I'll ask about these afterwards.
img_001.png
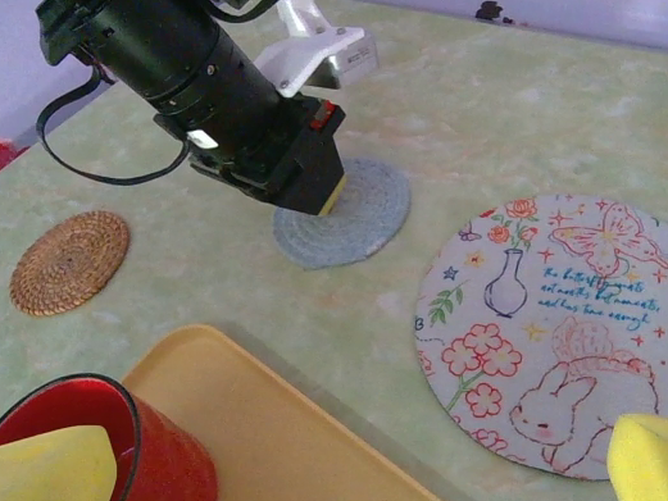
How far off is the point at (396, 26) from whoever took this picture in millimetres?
Maybe 524mm.
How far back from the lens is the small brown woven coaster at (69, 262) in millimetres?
430mm, roughly.
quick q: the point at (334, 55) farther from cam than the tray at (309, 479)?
yep
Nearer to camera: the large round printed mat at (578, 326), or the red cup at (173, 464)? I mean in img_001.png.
That would be the red cup.
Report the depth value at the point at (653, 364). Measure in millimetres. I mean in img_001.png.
256mm from the camera.
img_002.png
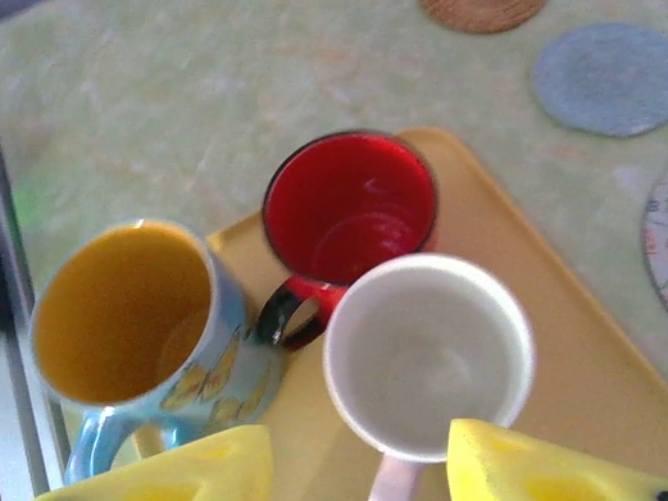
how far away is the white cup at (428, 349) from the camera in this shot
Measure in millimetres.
The camera is 285mm from the white cup at (428, 349).
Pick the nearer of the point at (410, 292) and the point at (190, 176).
The point at (410, 292), it seems.
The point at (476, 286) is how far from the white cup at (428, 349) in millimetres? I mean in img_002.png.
Just about 86mm.
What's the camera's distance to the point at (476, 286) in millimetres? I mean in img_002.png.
The point at (476, 286) sits about 210mm away.
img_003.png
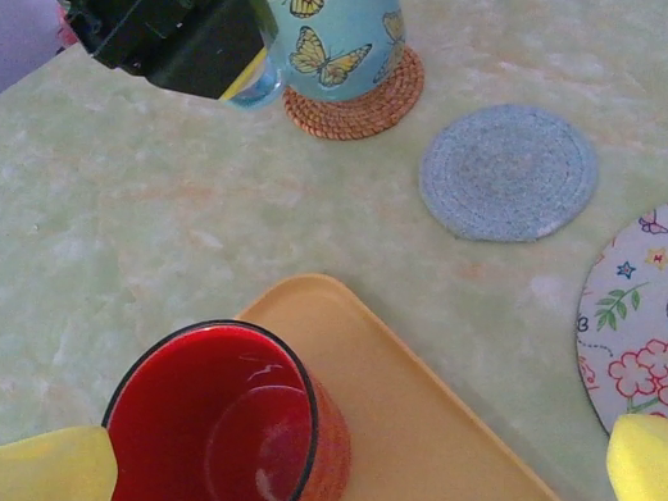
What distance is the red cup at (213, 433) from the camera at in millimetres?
Around 265mm.
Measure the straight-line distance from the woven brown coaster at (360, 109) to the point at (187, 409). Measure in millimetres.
Roughly 233mm in a straight line.
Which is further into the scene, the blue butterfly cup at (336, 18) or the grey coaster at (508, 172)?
My answer is the grey coaster.
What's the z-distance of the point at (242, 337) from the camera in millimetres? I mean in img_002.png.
Its depth is about 230mm.
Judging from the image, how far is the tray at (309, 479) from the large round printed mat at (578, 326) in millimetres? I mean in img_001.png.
That's roughly 173mm.
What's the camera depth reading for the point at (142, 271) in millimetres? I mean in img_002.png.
Estimated at 257mm.
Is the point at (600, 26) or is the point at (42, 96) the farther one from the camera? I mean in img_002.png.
Farther: the point at (42, 96)
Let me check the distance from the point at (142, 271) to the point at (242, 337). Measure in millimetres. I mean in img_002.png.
Close to 68mm.
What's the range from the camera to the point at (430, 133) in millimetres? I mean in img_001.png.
It's 410mm away.
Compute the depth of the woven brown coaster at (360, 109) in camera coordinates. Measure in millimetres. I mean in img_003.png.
Somewhere near 362mm.
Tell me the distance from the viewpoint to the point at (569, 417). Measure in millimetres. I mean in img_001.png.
Somewhere near 252mm.
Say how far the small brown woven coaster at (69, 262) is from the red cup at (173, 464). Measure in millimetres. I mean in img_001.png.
Best guess: 262mm.
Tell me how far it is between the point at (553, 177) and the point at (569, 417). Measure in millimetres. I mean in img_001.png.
I'd say 172mm.
